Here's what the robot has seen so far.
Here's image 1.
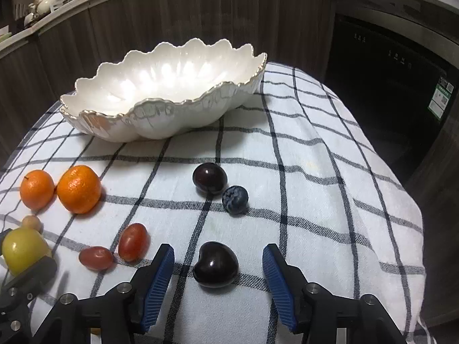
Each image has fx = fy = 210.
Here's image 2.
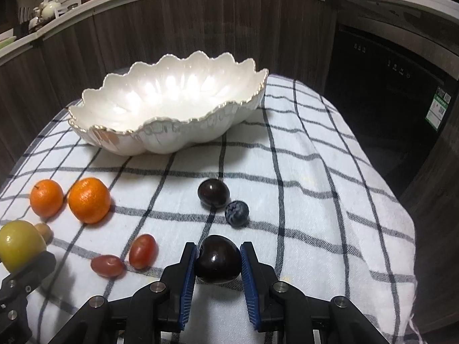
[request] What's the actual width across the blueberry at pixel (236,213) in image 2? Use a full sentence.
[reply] Side to side, the width of the blueberry at pixel (236,213) in image 2 is about 20mm.
